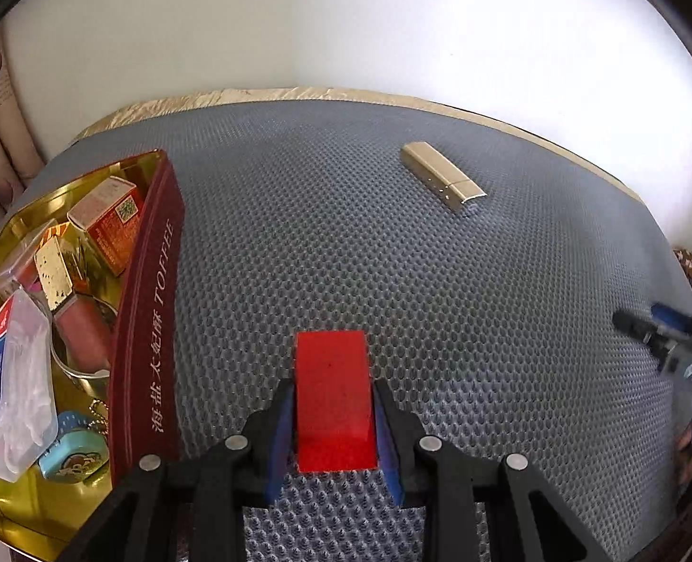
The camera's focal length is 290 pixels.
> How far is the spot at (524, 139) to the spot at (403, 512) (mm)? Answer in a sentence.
As the crow flies, the spot at (524, 139) to the spot at (403, 512) is 483 mm.
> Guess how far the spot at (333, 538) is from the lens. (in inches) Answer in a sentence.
The spot at (333, 538) lies at roughly 3.6 in from the camera.
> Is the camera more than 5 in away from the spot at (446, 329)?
Yes
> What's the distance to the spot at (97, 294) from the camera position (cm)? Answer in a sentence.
Measured from the camera, the spot at (97, 294) is 14.1 cm away.
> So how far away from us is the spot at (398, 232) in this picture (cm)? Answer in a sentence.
The spot at (398, 232) has a depth from the camera of 19.6 cm.
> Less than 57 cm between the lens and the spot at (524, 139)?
Yes
